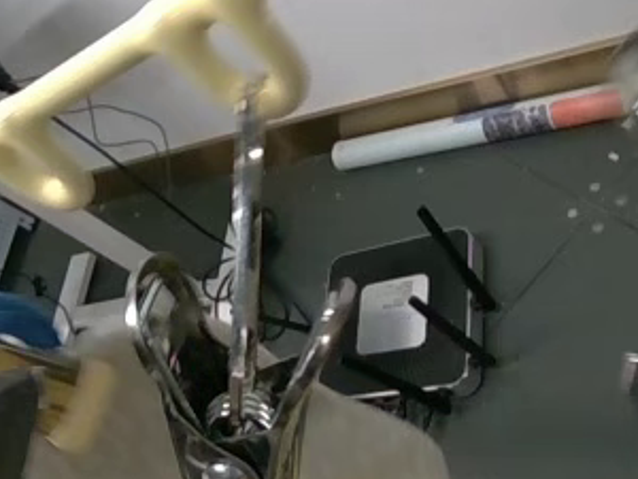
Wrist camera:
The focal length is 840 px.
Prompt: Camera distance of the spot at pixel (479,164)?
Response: around 1228mm

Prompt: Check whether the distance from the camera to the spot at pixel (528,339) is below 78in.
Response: yes

